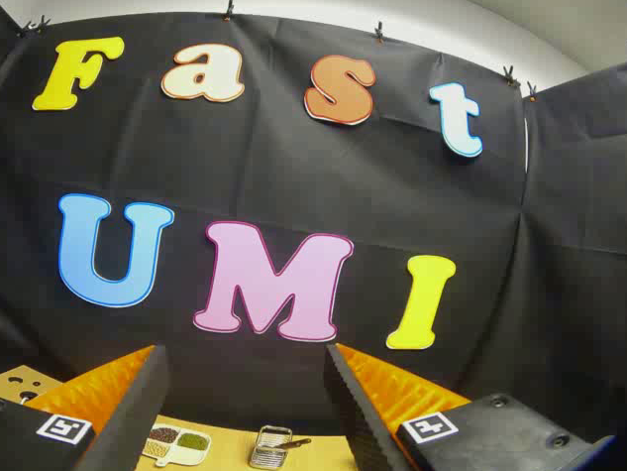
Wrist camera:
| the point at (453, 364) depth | 33 in |
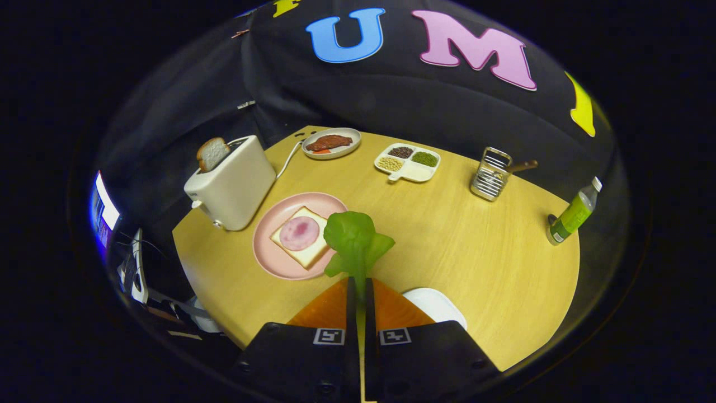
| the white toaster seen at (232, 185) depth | 12 in |
